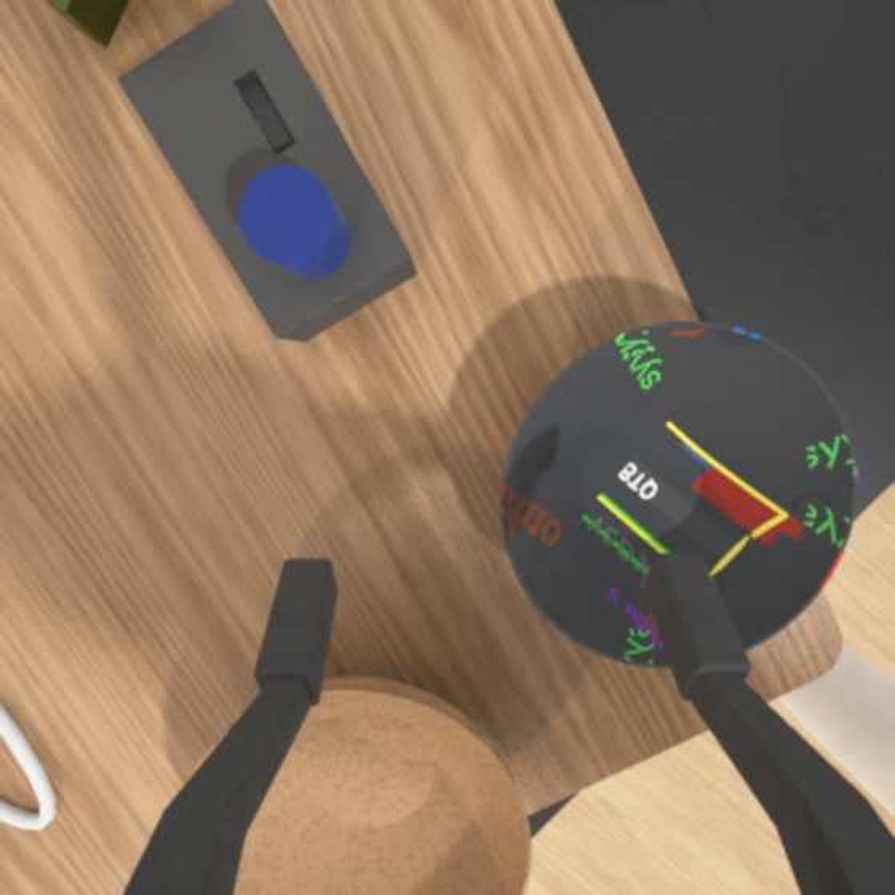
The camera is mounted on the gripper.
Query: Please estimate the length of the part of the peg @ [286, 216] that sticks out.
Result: 2.1 centimeters.
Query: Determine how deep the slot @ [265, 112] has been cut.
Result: 0.6 centimeters.
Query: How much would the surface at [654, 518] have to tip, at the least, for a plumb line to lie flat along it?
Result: 90°.
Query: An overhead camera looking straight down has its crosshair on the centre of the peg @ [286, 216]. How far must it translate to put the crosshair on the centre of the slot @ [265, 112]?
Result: 3.2 centimeters.
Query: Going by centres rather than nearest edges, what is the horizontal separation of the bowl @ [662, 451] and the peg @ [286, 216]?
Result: 12.3 centimeters.
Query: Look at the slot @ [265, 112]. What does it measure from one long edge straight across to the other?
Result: 0.6 centimeters.
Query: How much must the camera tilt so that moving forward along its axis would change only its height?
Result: 9°.
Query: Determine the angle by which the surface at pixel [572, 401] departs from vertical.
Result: 43°.
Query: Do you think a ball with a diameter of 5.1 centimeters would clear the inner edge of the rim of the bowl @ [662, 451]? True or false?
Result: True.
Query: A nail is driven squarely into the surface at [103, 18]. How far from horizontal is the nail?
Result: 0°.
